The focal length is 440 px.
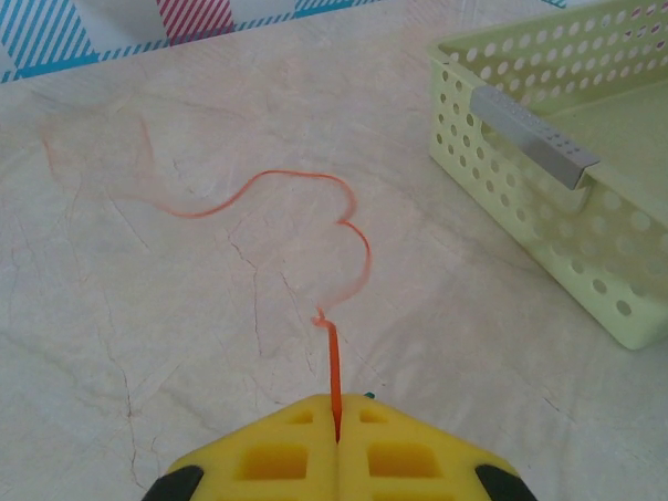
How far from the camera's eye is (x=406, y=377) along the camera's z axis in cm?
21.2

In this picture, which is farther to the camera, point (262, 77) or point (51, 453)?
point (262, 77)

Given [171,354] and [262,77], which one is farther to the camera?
[262,77]

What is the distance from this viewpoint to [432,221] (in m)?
0.285

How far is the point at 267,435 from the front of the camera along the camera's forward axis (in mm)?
72

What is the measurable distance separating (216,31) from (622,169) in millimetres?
496

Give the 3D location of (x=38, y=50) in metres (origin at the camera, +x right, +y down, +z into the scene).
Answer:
(-0.340, -0.230, 0.495)

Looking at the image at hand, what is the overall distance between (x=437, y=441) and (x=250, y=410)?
0.497 feet

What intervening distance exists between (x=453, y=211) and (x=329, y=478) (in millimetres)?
251

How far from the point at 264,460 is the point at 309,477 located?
14 millimetres

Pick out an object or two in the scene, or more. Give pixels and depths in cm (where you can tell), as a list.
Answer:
- green basket [535, 133]: 20.4 cm
- red-orange cable [334, 365]

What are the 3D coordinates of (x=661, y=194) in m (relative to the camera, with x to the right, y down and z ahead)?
(0.220, -0.038, 0.291)

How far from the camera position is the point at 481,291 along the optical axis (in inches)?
9.67

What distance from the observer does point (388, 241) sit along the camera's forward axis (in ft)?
0.899

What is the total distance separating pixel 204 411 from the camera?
0.203m

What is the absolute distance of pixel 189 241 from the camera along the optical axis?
281 millimetres

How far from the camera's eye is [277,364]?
219mm

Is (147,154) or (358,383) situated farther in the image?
(147,154)
